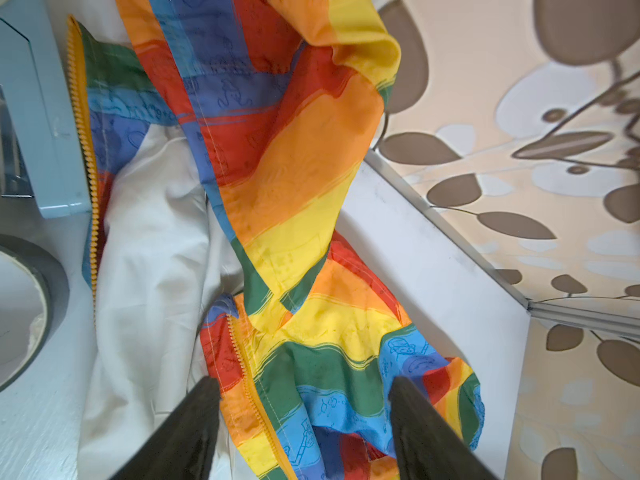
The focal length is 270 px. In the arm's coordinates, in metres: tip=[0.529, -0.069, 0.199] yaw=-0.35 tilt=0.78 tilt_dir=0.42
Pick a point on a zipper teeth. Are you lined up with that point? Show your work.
Zipper teeth: pixel (73, 72)
Where the gripper would land, going straight down: (195, 316)
Offset right in the picture ≈ -0.078 m
Offset up in the picture ≈ 0.157 m
Picture right, in the arm's axes = (cos(yaw), sin(yaw)) = (cos(-0.35), sin(-0.35)) = (0.939, -0.343)
Picture up, in the arm's axes = (-sin(yaw), cos(yaw)) = (0.343, 0.939)
Move = offset right * picture right + offset up * picture up = -0.078 * (0.939, -0.343) + 0.157 * (0.343, 0.939) = (-0.019, 0.174) m
Target = tip + move = (0.529, -0.069) + (-0.019, 0.174) = (0.510, 0.105) m
Length of the move = sqrt((-0.019)^2 + 0.174^2) = 0.175 m
Lined up (within 0.02 m)? 0.175 >= 0.02, so no
